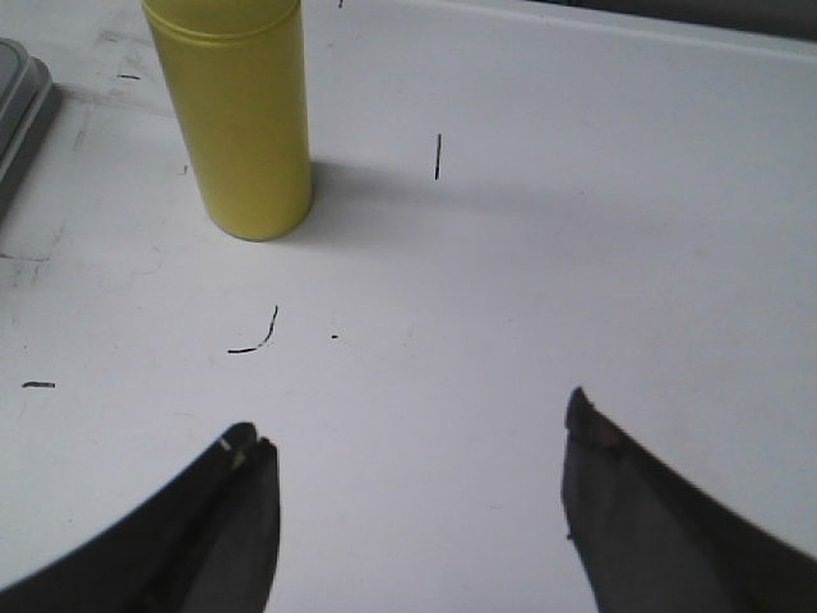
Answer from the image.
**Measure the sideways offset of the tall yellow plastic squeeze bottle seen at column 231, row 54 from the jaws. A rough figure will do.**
73 mm to the left

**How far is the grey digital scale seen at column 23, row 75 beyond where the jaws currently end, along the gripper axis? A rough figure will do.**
280 mm

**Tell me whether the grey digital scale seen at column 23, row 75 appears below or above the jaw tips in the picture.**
above

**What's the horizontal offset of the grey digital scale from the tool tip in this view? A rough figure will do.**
221 mm to the left

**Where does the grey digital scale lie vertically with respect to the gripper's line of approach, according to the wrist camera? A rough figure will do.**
59 mm up

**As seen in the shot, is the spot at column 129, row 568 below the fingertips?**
yes

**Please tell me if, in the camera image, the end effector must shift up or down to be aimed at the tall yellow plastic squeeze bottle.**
up

